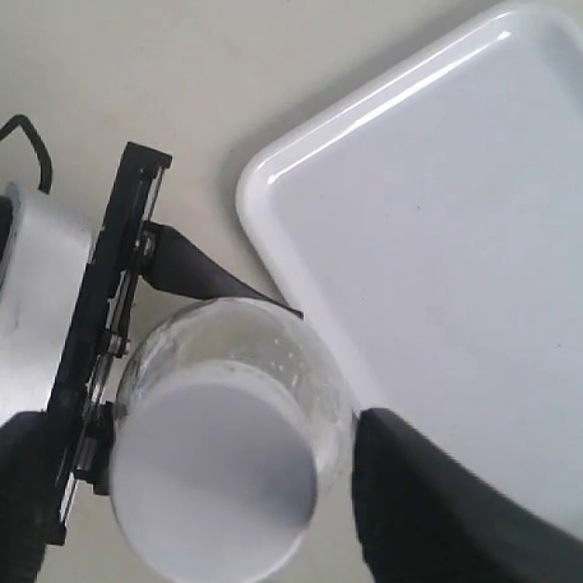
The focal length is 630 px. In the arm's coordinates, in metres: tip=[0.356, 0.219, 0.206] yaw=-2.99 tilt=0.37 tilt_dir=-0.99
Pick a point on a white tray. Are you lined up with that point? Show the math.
White tray: pixel (428, 217)
Where the gripper would land: (207, 459)
Gap right in the image ≈ 0.087 m
Gap up in the image ≈ 0.066 m
Image right, in the arm's axes = (cos(yaw), sin(yaw)) = (cos(-2.99), sin(-2.99)) = (-0.989, -0.151)
Image up, in the arm's axes = (-sin(yaw), cos(yaw)) = (0.151, -0.989)
Move = gap right · image right + gap up · image up = 0.087 · (-0.989, -0.151) + 0.066 · (0.151, -0.989) = (-0.076, -0.078) m
Target = tip + move = (0.356, 0.219) + (-0.076, -0.078) = (0.280, 0.141) m
Length of the move = √((-0.076)² + (-0.078)²) = 0.109 m
Lined up (within 0.02 m)? 0.109 ≥ 0.02, so no
